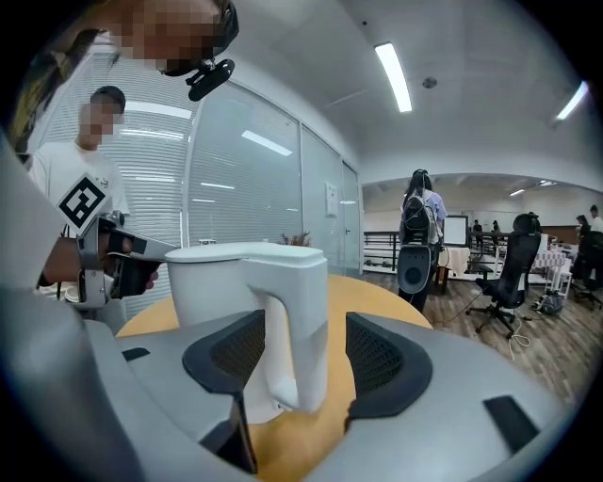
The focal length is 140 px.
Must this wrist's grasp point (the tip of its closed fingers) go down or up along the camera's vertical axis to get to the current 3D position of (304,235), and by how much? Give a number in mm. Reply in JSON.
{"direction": "up", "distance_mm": 87}

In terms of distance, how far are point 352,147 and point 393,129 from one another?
1.06 m

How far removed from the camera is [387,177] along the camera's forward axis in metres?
2.61

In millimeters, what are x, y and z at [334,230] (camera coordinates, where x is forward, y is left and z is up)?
(2044, -459, 179)

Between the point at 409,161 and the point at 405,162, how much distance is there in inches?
3.18

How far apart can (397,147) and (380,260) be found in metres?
2.73

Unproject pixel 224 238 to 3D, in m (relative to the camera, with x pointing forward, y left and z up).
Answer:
(0.894, 0.527, 0.026)

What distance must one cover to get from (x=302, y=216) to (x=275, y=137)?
2.739ft

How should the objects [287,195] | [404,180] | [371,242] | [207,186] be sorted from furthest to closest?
[371,242]
[404,180]
[287,195]
[207,186]

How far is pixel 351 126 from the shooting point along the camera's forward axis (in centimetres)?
259.6

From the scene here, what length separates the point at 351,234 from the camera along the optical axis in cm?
261.6

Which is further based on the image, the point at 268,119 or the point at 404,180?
the point at 404,180

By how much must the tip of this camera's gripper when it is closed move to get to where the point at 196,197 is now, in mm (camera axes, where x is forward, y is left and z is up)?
(633, 648, 333)

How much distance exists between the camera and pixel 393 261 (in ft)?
9.29

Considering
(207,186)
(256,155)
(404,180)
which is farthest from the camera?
(404,180)

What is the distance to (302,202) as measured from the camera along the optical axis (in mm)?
1498

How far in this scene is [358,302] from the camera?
49.6 centimetres

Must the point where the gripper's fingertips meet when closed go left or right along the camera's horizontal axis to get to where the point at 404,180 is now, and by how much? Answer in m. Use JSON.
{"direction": "right", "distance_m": 2.157}

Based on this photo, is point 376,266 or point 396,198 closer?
point 376,266

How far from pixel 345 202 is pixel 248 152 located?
1.79 metres

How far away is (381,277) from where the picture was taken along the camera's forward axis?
107.08 inches

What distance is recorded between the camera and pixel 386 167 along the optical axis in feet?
8.48

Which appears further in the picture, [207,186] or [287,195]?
[287,195]

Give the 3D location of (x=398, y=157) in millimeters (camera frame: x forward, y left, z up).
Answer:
(2406, -2007, 1786)

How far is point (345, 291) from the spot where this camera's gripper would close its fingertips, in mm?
573

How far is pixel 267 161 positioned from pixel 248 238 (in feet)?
2.27

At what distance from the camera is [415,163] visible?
2220mm
